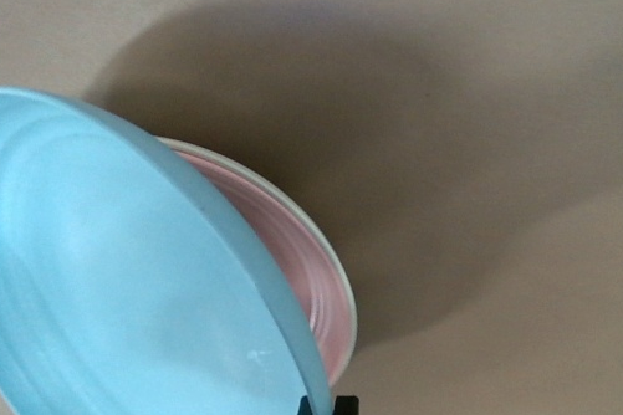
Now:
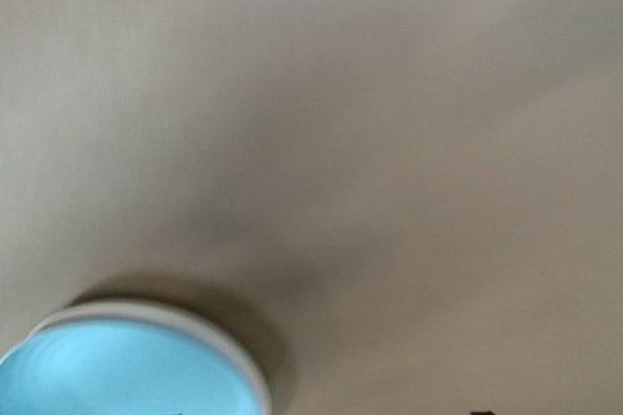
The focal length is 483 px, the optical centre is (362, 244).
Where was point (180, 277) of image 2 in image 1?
[214, 104]
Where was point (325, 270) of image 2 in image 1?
[453, 93]
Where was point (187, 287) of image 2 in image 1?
[223, 123]
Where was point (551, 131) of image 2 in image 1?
out of view
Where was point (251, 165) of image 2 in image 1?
out of view
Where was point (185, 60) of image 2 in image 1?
out of view
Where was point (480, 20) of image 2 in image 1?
out of view
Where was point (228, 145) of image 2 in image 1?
out of view
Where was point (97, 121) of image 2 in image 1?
out of view
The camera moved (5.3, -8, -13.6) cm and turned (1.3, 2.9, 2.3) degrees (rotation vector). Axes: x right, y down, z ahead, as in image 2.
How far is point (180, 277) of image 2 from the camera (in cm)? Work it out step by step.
Match in image 1: (214, 104)
Lens distortion: small
With the camera's turn undone = (214, 104) rotated by (-1.3, -2.9, -2.3) degrees = (182, 120)
Disparity in y = 120 - 277 = -157 px
Pixels from centre = 120 - 244 = -124 px
Depth = (focal length · move down - pixels from centre · move ahead) / disparity = (483 · (-8) - (-124) · (-13.6)) / (-157) = (-3864 - 1686.4) / (-157) = -5550.4 / (-157) = 35.4 cm
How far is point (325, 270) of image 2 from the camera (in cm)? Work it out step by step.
Match in image 1: (453, 93)
Lens distortion: small
With the camera's turn undone = (453, 93) rotated by (-1.3, -2.9, -2.3) degrees = (422, 103)
Disparity in y = 103 - 270 = -167 px
Pixels from centre = 103 - 244 = -141 px
Depth = (focal length · move down - pixels from centre · move ahead) / disparity = (483 · (-8) - (-141) · (-13.6)) / (-167) = (-3864 - 1917.6) / (-167) = -5781.6 / (-167) = 34.6 cm
